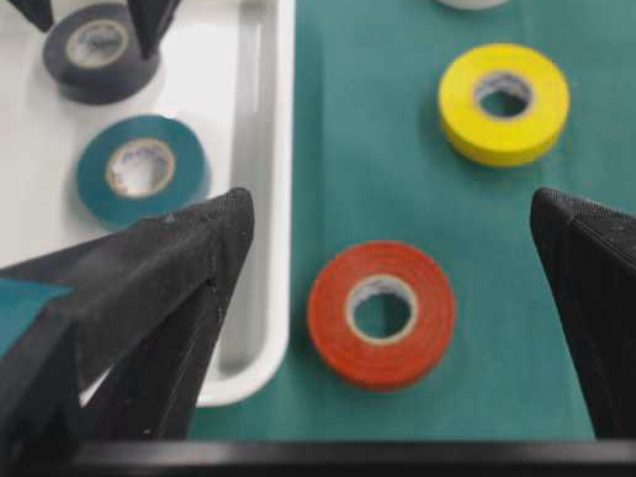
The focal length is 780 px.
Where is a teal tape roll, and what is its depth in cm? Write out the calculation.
Location: (143, 168)
Edge pixels: (79, 188), (201, 147)
Span in pixels = √((201 - 79)² + (188 - 147)²) = 129 px
Actual span ≈ 6.9 cm
Distance = focal length × actual span / span in pixels = 780 × 6.9 / 129 = 41.7 cm
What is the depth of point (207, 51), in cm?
49.9
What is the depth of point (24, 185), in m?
0.45
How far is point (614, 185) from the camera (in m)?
0.44
